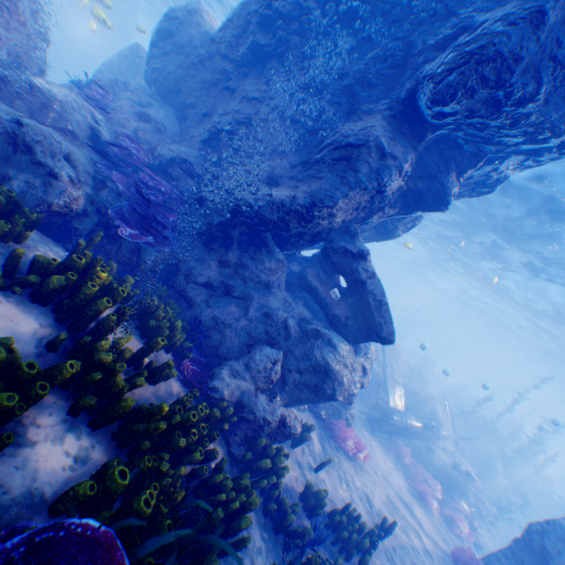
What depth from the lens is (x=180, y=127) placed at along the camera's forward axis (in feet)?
33.9

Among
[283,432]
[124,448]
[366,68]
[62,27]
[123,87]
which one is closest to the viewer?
[124,448]

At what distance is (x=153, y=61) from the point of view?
422 inches

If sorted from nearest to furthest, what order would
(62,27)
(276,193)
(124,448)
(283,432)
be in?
(124,448)
(283,432)
(276,193)
(62,27)

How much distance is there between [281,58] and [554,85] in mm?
6545

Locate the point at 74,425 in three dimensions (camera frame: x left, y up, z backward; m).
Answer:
(2.29, -1.58, -3.11)

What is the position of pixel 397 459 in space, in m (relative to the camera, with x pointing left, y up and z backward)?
(-5.80, -8.91, -14.23)

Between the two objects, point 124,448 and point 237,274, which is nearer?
point 124,448

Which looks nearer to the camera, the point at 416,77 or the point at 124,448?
the point at 124,448

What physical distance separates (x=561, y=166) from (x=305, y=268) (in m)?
10.8

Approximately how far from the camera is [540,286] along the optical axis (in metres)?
20.1

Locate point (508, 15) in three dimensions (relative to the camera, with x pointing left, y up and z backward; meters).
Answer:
(-3.73, 4.40, -4.66)

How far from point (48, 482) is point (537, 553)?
41.5ft

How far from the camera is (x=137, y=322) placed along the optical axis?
5191 millimetres

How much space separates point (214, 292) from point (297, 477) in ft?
16.2

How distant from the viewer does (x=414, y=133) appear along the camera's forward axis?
6.76 m

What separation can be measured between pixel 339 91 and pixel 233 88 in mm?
3561

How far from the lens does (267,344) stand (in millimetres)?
6844

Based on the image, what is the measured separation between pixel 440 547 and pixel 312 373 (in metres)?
8.24

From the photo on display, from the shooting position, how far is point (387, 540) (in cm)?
738

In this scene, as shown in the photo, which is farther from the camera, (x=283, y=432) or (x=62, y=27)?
(x=62, y=27)

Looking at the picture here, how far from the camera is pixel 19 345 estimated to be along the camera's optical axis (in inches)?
125

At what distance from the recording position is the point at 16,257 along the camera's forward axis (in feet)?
11.5
